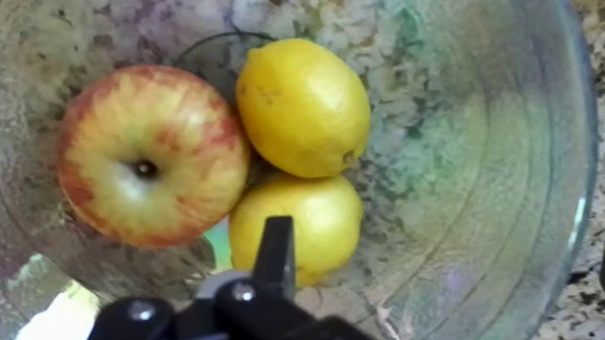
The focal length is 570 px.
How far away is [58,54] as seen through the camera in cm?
30.4

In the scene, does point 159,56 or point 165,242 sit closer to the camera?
point 165,242

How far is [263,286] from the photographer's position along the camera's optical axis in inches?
4.67

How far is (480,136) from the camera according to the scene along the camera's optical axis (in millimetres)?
298

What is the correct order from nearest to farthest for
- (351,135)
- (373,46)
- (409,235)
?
(351,135) → (373,46) → (409,235)

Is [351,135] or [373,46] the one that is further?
[373,46]

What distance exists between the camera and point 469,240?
0.293 metres

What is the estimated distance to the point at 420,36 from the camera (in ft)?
0.926

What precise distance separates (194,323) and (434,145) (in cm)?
21.5

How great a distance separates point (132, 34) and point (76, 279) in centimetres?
14.5

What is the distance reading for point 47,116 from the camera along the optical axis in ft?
1.043

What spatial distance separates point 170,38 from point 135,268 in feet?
0.461

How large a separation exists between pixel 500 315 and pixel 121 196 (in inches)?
6.68

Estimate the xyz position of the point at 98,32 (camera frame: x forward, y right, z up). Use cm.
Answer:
(29.8, -10.1, 6.9)

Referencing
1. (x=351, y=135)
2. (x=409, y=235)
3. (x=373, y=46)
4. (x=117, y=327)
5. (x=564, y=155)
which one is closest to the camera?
(x=117, y=327)

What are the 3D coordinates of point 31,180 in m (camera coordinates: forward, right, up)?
(0.327, -0.148, -0.006)

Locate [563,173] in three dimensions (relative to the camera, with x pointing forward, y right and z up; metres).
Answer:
(0.211, 0.100, -0.001)

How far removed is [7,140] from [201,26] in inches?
4.76

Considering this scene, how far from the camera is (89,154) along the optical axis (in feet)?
0.783

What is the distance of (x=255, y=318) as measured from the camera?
107 mm

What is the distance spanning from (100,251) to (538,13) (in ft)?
0.890

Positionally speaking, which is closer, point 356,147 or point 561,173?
point 561,173

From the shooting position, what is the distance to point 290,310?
0.109 meters
